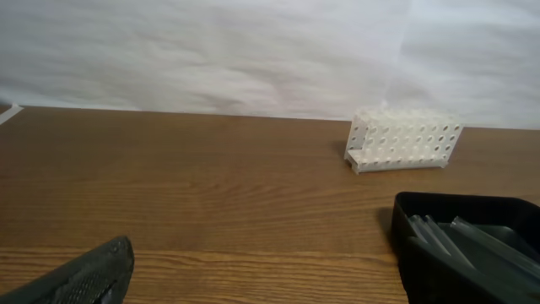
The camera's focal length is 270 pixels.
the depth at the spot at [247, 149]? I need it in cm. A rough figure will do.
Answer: Around 51 centimeters.
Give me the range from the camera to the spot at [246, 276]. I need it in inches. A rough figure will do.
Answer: Somewhere near 11 inches.
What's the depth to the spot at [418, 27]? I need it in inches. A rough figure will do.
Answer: Roughly 21 inches.
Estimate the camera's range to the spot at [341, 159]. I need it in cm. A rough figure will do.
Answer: Its depth is about 49 centimeters.
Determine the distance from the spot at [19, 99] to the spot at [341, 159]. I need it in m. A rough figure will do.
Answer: Approximately 0.73 meters.
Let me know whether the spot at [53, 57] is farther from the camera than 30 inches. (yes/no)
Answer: no
